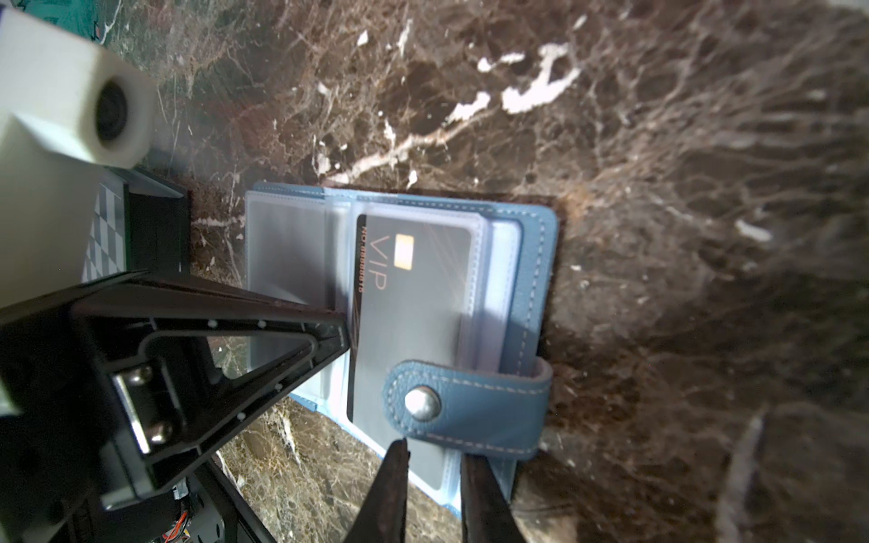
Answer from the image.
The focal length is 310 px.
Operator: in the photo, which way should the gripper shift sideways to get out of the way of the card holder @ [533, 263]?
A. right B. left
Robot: B
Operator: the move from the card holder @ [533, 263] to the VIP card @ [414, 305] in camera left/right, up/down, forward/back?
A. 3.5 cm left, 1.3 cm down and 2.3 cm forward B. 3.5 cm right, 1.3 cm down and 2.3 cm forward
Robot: A
